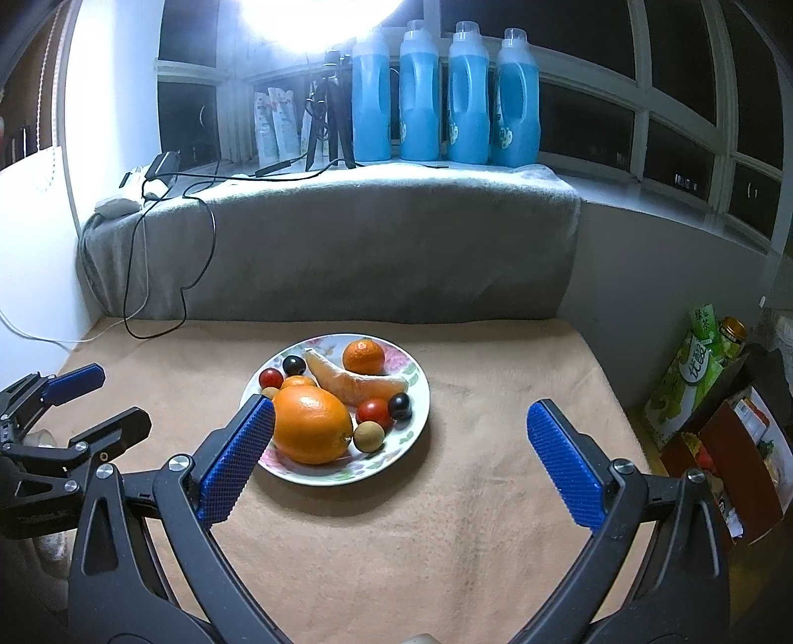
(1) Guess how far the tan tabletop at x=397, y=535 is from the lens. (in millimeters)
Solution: Its depth is about 181 mm.
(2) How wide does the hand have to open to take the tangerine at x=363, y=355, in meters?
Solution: 0.040 m or so.
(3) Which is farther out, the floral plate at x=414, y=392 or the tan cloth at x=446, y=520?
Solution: Probably the floral plate.
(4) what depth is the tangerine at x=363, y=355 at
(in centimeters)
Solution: Maybe 28.3 cm.
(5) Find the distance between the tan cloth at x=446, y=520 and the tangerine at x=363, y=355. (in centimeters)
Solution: The distance is about 16.5 cm.
